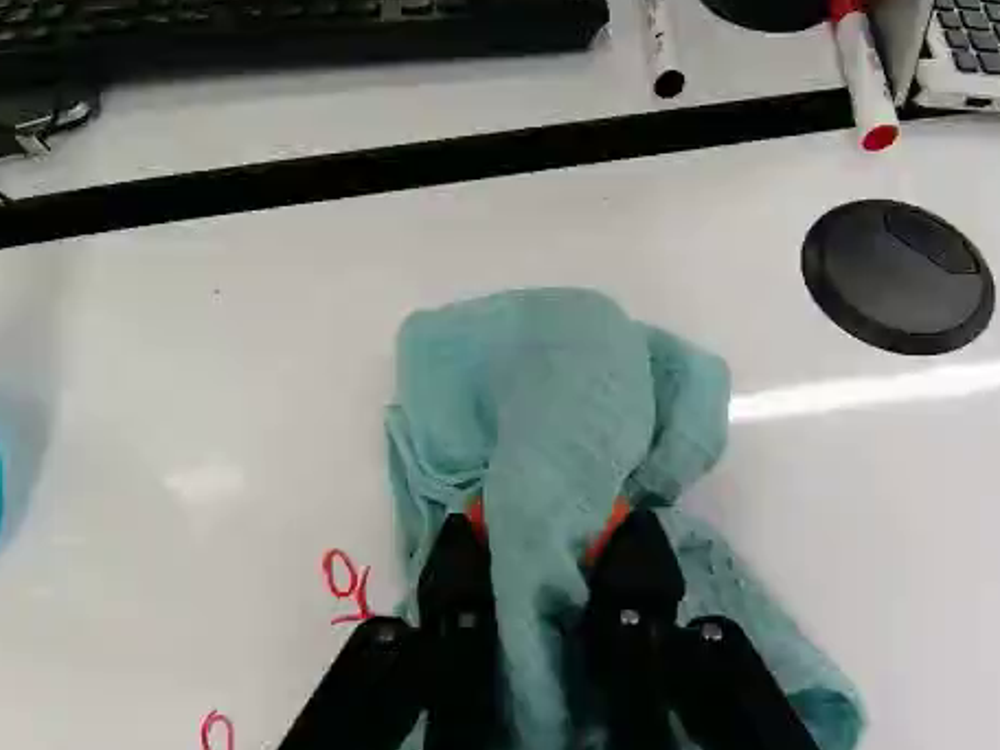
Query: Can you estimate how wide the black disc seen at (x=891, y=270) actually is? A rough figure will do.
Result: 9 cm
